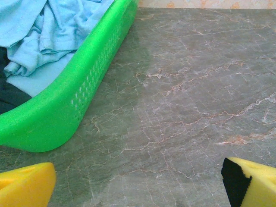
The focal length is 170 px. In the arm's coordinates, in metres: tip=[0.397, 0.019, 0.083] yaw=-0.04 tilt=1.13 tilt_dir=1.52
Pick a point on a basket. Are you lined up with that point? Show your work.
Basket: pixel (65, 117)
Spot straight below the gripper: (137, 194)
Error right in the image ~ -0.061 m
Error up in the image ~ 0.051 m
Image right, in the arm's axes = (cos(yaw), sin(yaw)) = (cos(-0.04), sin(-0.04)) = (0.999, -0.040)
Image up, in the arm's axes = (-sin(yaw), cos(yaw)) = (0.040, 0.999)
Move = error right * image right + error up * image up = -0.061 * (0.999, -0.040) + 0.051 * (0.040, 0.999) = (-0.059, 0.053) m
Goal = tip + move = (0.397, 0.019) + (-0.059, 0.053) = (0.338, 0.072) m
Length of the move = sqrt((-0.059)**2 + 0.053**2) = 0.079 m
Lined up (within 0.02 m)? 0.079 >= 0.02, so no
